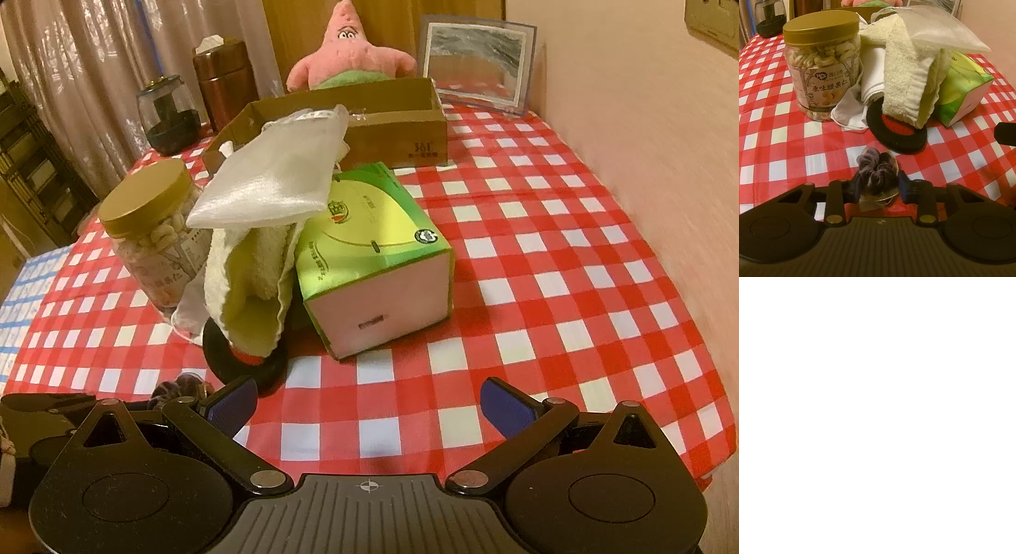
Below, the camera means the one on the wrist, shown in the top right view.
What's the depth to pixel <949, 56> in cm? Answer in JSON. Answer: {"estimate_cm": 15.6}
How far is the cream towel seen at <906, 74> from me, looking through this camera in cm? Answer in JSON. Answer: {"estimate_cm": 15.9}
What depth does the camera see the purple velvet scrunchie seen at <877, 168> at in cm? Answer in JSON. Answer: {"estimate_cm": 14.5}
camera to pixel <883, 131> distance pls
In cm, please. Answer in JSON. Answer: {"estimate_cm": 19.7}
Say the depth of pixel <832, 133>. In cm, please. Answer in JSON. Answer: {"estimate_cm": 21.0}
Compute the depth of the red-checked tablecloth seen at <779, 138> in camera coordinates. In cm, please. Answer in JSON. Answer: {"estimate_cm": 19.7}
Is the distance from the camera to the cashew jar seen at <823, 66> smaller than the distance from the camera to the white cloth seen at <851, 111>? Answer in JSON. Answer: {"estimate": true}
